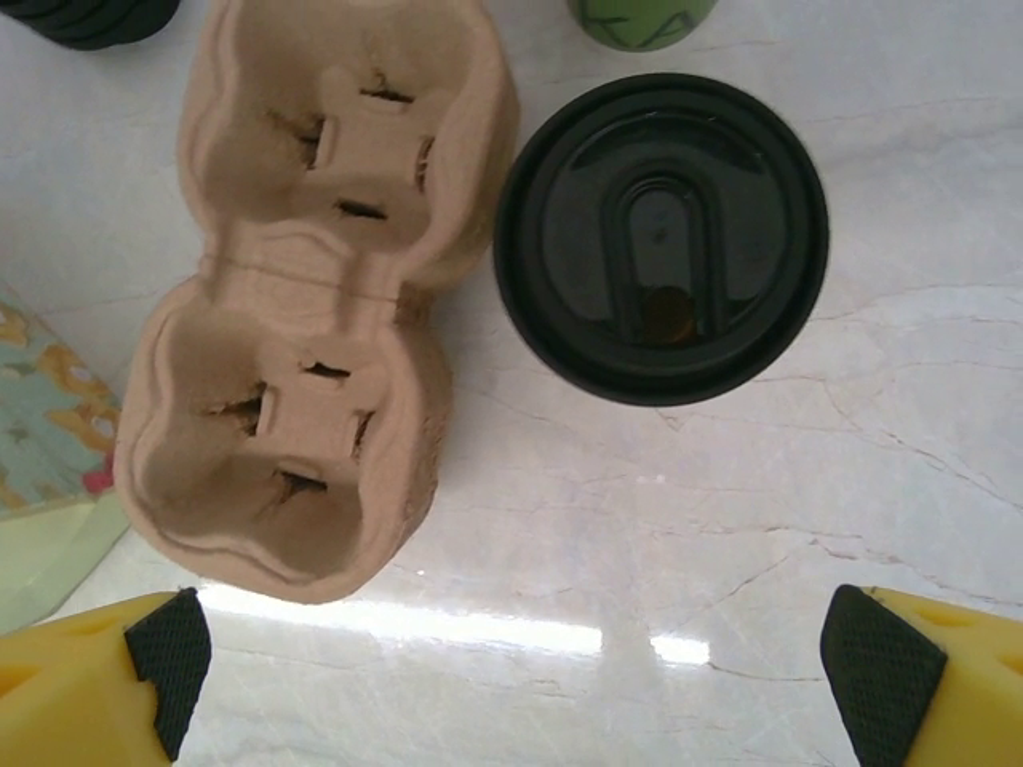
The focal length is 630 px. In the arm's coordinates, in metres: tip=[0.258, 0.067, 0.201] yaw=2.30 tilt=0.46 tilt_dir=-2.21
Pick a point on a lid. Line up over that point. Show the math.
Lid: at (659, 238)
Spot straight below the gripper: (554, 459)
Gap right in the image ≈ 0.031 m
Gap up in the image ≈ 0.072 m
Image right, in the arm's axes = (cos(yaw), sin(yaw)) = (cos(2.30), sin(2.30)) = (-0.666, 0.746)
Image up, in the arm's axes = (-sin(yaw), cos(yaw)) = (-0.746, -0.666)
Move = gap right × image right + gap up × image up = 0.031 × (-0.666, 0.746) + 0.072 × (-0.746, -0.666) = (-0.074, -0.025) m
New position = tip + move = (0.258, 0.067) + (-0.074, -0.025) = (0.184, 0.042) m
Length of the move = √((-0.074)² + (-0.025)²) = 0.078 m
Lined up already (within 0.02 m)? 0.078 ≥ 0.02, so no
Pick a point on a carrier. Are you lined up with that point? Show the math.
Carrier: at (312, 306)
Spot straight below the gripper: (554, 459)
Gap right in the image ≈ -0.075 m
Gap up in the image ≈ 0.062 m
Image right, in the arm's axes = (cos(yaw), sin(yaw)) = (cos(2.30), sin(2.30)) = (-0.666, 0.746)
Image up, in the arm's axes = (-sin(yaw), cos(yaw)) = (-0.746, -0.666)
Move = gap right × image right + gap up × image up = -0.075 × (-0.666, 0.746) + 0.062 × (-0.746, -0.666) = (0.004, -0.097) m
New position = tip + move = (0.258, 0.067) + (0.004, -0.097) = (0.262, -0.030) m
Length of the move = √(0.004² + (-0.097)²) = 0.097 m
Lined up (within 0.02 m)? 0.097 ≥ 0.02, so no
